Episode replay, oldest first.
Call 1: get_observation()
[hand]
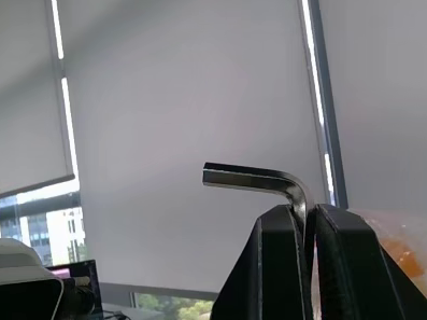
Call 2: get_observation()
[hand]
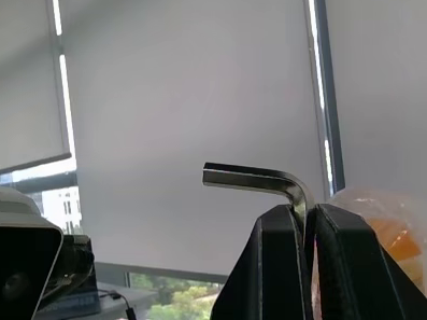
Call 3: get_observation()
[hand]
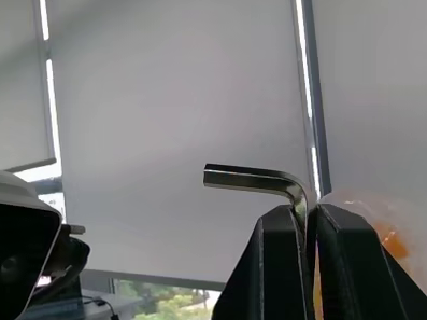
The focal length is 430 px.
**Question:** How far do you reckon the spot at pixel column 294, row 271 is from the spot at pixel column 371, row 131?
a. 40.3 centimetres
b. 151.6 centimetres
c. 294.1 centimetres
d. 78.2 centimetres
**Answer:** d

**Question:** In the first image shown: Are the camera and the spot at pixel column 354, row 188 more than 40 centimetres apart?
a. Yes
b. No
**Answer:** a

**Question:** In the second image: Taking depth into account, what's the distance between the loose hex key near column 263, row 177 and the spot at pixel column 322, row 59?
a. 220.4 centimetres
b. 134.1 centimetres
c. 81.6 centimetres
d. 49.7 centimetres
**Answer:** c

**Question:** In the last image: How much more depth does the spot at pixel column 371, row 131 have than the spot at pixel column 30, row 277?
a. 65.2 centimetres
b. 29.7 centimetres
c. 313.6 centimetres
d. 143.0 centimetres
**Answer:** a

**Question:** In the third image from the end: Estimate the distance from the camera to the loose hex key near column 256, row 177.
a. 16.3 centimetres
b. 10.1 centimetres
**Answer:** b

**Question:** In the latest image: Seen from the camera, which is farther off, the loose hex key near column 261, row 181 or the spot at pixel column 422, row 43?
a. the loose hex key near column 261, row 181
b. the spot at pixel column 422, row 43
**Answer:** b

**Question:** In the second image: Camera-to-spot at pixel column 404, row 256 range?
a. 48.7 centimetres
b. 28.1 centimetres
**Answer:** a

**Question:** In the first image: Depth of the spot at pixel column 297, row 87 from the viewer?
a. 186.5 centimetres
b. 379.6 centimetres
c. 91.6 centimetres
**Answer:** c

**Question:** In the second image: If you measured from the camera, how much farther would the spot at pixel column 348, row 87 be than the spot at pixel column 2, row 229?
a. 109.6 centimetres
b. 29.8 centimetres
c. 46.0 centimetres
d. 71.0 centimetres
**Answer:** d

